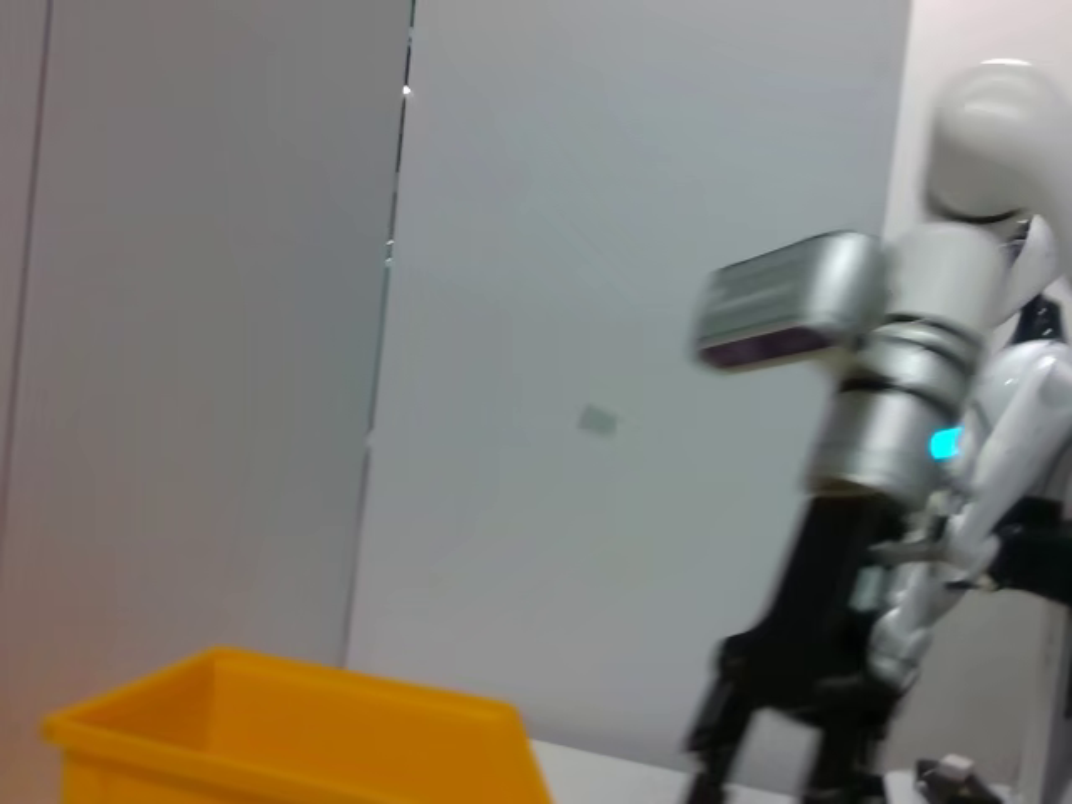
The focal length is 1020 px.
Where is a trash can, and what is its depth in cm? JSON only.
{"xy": [287, 731], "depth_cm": 57.3}
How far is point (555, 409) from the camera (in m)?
0.849
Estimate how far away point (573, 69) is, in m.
0.828
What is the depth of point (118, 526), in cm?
58.3
